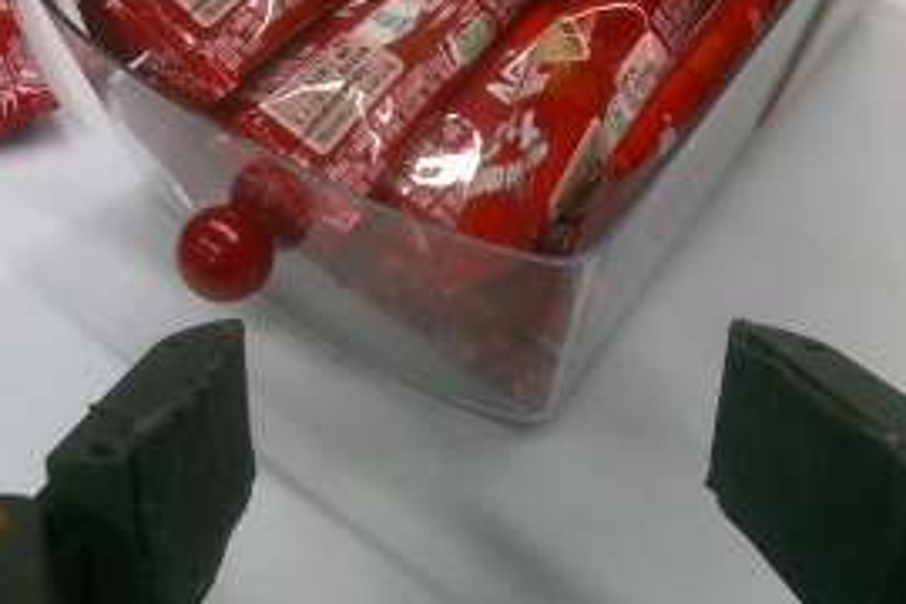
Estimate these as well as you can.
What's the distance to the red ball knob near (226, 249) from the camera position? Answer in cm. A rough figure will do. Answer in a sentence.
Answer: The distance from the camera to the red ball knob near (226, 249) is 13 centimeters.
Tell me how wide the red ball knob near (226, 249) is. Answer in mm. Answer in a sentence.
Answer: The width of the red ball knob near (226, 249) is 17 millimeters.
